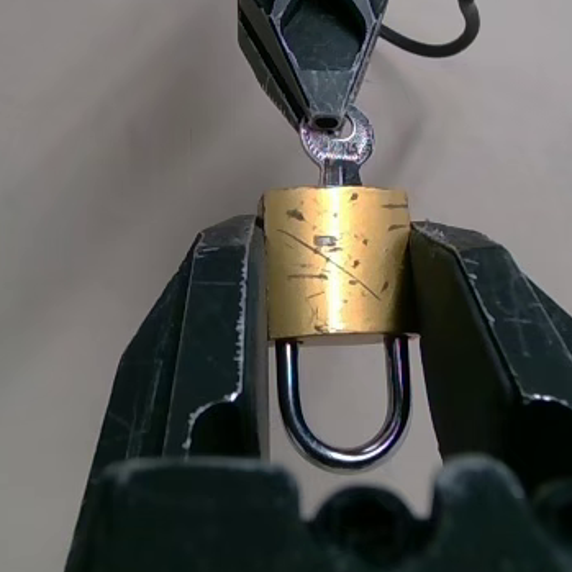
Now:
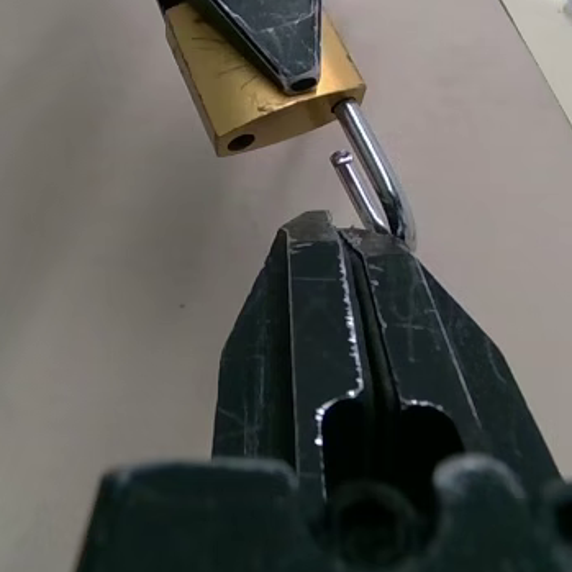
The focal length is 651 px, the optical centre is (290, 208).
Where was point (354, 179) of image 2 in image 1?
moved
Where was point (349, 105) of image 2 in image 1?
moved
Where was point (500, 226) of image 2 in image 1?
out of view
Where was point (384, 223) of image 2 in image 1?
moved
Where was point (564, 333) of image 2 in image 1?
out of view
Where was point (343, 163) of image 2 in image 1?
moved
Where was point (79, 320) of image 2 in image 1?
hidden
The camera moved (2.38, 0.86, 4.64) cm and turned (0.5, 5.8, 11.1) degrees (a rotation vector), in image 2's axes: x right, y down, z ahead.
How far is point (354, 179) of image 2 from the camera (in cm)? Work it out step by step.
Same point in image 1: it moved, so can't triangulate
Estimated depth ~ 11.1 cm
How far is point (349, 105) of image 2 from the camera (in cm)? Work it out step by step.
Same point in image 1: it moved, so can't triangulate
Estimated depth ~ 10.3 cm
